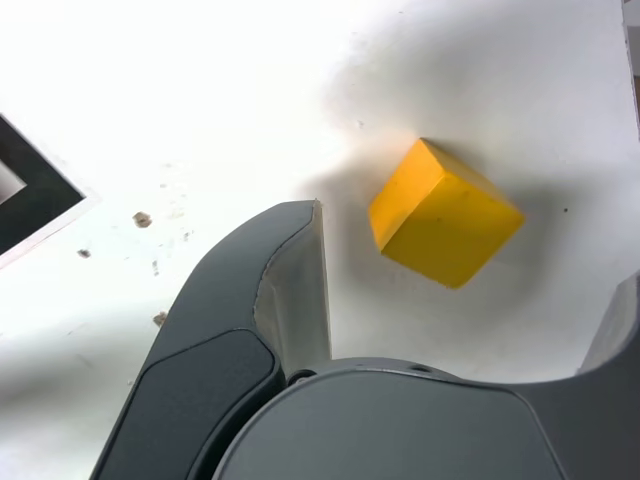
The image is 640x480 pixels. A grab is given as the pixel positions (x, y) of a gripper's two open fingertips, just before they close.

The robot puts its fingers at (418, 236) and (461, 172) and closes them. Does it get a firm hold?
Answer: No

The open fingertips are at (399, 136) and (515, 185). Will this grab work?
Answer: Yes

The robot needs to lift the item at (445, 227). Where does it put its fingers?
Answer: [[387, 275], [502, 120]]

